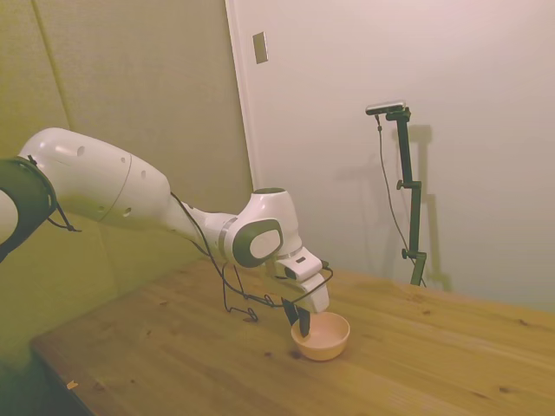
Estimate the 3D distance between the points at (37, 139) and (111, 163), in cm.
8.3
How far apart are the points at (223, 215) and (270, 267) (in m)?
0.145
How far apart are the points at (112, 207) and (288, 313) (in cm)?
47.7
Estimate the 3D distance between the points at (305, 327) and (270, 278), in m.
0.133
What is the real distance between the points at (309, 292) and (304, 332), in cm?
15.4
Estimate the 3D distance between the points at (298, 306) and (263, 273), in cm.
11.9
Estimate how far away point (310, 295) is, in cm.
65.8
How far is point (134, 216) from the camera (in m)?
0.470
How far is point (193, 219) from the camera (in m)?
0.661
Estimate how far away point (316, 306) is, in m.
0.663
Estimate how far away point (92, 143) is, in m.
0.442
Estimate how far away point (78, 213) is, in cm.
45.2
